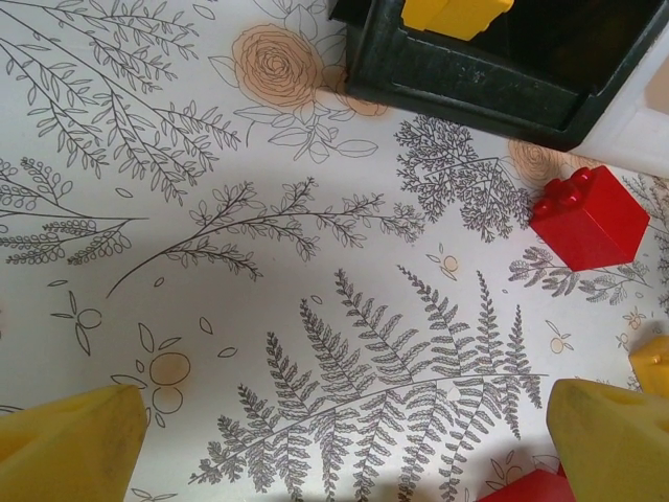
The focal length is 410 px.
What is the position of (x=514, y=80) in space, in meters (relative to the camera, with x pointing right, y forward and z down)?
(0.073, 0.168, -0.071)

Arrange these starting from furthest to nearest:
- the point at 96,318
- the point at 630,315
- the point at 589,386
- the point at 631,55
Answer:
the point at 630,315 > the point at 631,55 > the point at 96,318 > the point at 589,386

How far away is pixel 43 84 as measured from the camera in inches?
5.49

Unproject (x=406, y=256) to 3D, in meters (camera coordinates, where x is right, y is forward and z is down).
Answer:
(0.030, 0.181, 0.002)

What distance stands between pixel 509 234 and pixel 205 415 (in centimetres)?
16.3

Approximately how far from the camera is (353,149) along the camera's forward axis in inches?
7.15

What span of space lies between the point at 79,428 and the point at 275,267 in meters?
0.092

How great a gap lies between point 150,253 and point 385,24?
114mm

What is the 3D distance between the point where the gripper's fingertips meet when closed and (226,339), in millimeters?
68

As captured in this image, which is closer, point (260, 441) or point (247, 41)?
point (260, 441)

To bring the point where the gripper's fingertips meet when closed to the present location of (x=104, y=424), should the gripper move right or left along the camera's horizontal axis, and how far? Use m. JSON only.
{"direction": "left", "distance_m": 0.048}

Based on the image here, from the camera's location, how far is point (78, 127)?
0.141 meters

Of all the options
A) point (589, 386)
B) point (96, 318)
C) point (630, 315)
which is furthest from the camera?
point (630, 315)

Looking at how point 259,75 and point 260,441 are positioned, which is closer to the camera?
point 260,441

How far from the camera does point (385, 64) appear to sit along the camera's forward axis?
0.487 feet

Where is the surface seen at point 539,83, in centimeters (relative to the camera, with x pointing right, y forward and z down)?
(8.6, 17.1, -7.1)

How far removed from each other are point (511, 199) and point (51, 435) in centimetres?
20.9

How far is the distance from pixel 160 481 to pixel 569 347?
0.194 meters

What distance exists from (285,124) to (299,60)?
33 millimetres

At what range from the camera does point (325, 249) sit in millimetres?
167

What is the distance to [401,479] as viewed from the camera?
16.1 cm

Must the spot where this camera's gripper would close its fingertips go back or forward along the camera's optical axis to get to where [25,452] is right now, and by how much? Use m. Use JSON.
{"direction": "back", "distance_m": 0.030}

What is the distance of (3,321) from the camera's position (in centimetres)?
12.3

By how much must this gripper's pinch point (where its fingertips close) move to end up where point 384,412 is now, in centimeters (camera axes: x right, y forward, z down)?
(1.7, 7.0, 3.0)

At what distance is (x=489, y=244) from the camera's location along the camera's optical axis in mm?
201

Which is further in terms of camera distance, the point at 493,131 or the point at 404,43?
the point at 493,131

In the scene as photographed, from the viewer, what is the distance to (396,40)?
0.472ft
